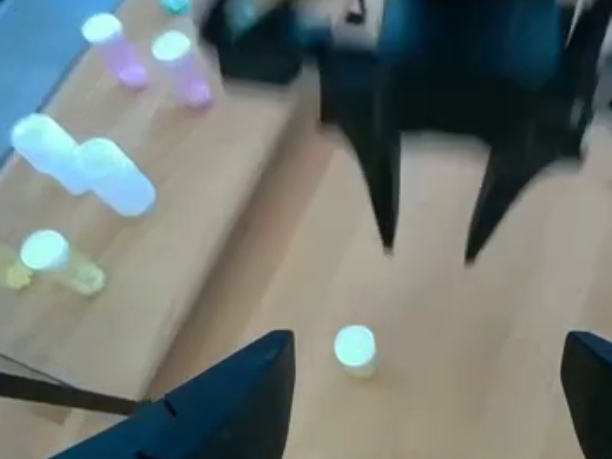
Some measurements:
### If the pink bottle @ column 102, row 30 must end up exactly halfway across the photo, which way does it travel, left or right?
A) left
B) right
B

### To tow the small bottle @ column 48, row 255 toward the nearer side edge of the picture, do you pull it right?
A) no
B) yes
A

